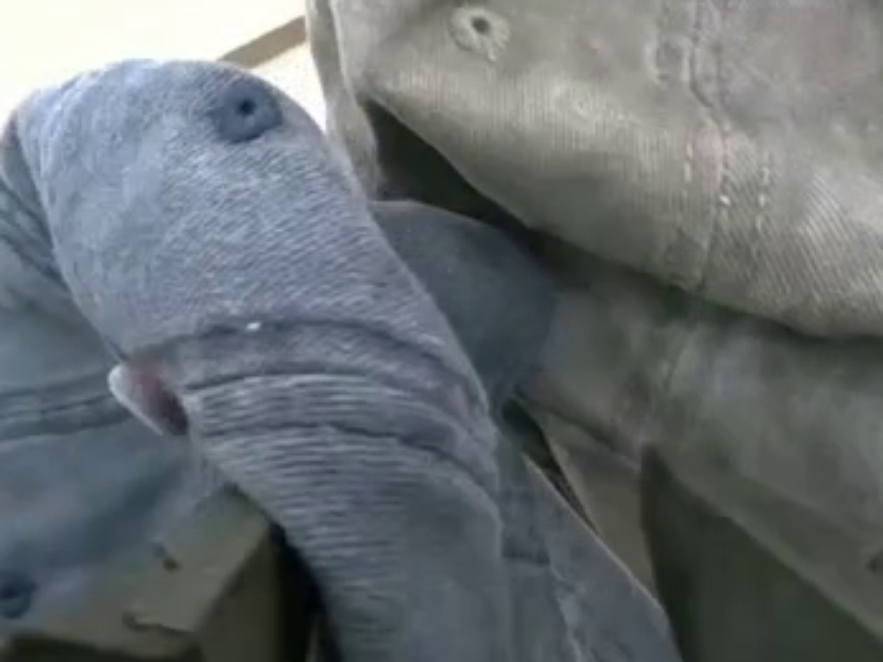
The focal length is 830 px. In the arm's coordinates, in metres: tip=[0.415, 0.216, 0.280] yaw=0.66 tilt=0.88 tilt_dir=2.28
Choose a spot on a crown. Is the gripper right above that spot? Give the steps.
Crown: pixel (332, 378)
Going straight down, the gripper lands at: (490, 473)
Offset right in the image: about -0.016 m
Offset up in the image: about 0.000 m
Image right, in the arm's axes = (cos(yaw), sin(yaw)) = (cos(0.66), sin(0.66)) = (0.790, 0.613)
Image up, in the arm's axes = (-sin(yaw), cos(yaw)) = (-0.613, 0.790)
Move = offset right * image right + offset up * image up = -0.016 * (0.790, 0.613) + 0.000 * (-0.613, 0.790) = (-0.013, -0.010) m
Target = tip + move = (0.415, 0.216) + (-0.013, -0.010) = (0.402, 0.206) m
Length of the move = sqrt((-0.013)^2 + (-0.010)^2) = 0.016 m
Lined up (within 0.02 m)? 0.016 < 0.02, so yes
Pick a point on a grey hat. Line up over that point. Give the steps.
Grey hat: pixel (818, 197)
Going straight down, the gripper lands at: (490, 473)
Offset right in the image: about 0.045 m
Offset up in the image: about 0.032 m
Image right, in the arm's axes = (cos(yaw), sin(yaw)) = (cos(0.66), sin(0.66)) = (0.790, 0.613)
Image up, in the arm's axes = (-sin(yaw), cos(yaw)) = (-0.613, 0.790)
Move = offset right * image right + offset up * image up = 0.045 * (0.790, 0.613) + 0.032 * (-0.613, 0.790) = (0.016, 0.053) m
Target = tip + move = (0.415, 0.216) + (0.016, 0.053) = (0.431, 0.269) m
Length of the move = sqrt(0.016^2 + 0.053^2) = 0.055 m
Lined up before moving (within 0.02 m)? 0.055 >= 0.02, so no
